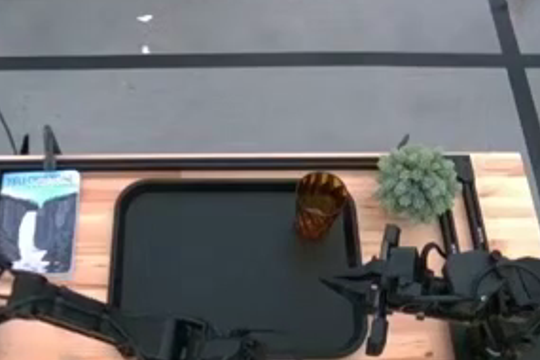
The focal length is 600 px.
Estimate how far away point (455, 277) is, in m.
0.707
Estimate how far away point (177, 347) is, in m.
0.778
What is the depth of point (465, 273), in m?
0.707
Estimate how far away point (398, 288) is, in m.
0.739
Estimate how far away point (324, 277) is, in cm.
83.1
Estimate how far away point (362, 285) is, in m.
0.803
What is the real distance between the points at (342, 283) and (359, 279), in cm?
2.9
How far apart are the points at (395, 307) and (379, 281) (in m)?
0.042
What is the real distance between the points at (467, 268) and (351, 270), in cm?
15.9
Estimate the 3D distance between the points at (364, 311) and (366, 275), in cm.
4.9
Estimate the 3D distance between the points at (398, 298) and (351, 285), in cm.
8.3
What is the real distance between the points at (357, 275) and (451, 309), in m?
0.127
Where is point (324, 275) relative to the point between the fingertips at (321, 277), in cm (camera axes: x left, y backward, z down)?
-0.4, 0.4, -0.3
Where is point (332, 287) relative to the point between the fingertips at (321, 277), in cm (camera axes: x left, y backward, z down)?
-1.5, 0.6, 1.3
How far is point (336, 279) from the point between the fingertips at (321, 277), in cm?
2.3
